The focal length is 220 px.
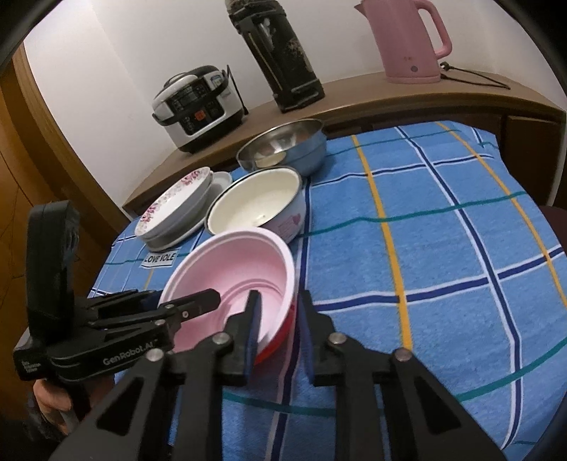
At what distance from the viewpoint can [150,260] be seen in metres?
0.318

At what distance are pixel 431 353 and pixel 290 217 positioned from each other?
0.493ft

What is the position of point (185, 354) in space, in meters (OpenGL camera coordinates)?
(-0.036, -0.044, -0.071)

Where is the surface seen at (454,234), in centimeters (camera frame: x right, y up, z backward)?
(14.8, 0.7, -13.6)

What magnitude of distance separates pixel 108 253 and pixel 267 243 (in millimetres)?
832

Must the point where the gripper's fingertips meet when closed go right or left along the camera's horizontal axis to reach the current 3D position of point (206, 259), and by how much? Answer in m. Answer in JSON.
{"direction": "left", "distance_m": 0.060}

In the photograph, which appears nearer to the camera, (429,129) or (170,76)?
(429,129)

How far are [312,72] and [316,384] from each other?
51.4cm

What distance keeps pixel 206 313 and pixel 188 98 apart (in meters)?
0.472

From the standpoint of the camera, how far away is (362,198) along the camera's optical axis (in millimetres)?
208

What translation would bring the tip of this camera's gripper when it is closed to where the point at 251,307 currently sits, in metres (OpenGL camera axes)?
(-0.014, 0.004, 0.025)

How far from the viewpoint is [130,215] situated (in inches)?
23.55

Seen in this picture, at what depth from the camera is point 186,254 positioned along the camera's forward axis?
279 millimetres

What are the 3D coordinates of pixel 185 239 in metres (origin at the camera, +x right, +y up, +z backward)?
(-0.138, 0.005, -0.310)

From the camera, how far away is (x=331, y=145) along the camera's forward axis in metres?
0.317

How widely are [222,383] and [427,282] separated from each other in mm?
143

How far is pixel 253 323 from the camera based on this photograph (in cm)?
9.5

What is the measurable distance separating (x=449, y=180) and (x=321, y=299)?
18.8 cm

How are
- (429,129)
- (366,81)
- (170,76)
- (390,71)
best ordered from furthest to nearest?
(170,76)
(366,81)
(390,71)
(429,129)

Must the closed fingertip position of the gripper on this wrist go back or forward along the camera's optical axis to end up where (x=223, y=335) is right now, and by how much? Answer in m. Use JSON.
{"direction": "back", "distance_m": 0.049}

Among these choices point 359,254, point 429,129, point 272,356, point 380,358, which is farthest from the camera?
point 429,129

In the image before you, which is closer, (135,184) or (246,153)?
(246,153)

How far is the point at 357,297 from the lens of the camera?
0.472ft

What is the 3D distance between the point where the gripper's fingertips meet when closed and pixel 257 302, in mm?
22

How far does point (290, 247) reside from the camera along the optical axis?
8.18 inches

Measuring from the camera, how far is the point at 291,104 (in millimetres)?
387
